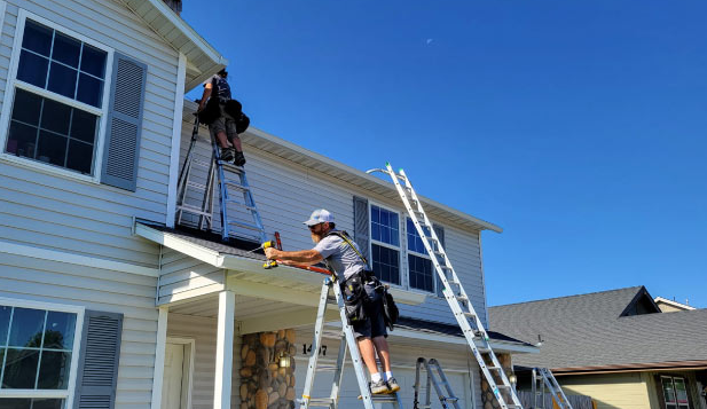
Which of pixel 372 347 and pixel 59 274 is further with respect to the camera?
pixel 59 274

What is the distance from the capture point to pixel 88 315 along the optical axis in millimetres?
5453

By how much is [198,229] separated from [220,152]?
3.70ft

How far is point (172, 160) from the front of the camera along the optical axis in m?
6.67

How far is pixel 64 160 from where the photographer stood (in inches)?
227

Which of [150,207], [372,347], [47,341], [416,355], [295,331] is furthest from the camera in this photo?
[416,355]

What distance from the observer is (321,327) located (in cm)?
466

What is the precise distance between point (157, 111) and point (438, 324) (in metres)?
7.07

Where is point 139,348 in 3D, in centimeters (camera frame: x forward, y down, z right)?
(577, 146, -216)

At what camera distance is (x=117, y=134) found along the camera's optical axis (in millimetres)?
6178

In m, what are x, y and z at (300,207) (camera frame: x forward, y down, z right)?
(9.77, 0.06, -0.90)

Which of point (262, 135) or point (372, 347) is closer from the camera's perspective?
point (372, 347)

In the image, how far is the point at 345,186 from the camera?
1084cm

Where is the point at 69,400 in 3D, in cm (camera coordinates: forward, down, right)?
(513, 177, -256)

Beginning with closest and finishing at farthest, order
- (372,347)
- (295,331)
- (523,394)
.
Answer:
(372,347), (295,331), (523,394)

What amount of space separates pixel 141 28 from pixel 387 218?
20.7 ft

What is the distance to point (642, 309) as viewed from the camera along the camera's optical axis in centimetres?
2032

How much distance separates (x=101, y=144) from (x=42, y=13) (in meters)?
1.50

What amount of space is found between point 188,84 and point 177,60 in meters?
0.58

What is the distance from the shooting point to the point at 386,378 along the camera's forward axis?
4.31m

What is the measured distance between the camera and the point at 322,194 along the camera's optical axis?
10.3m

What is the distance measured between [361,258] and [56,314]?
2.96 metres

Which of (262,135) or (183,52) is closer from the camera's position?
(183,52)
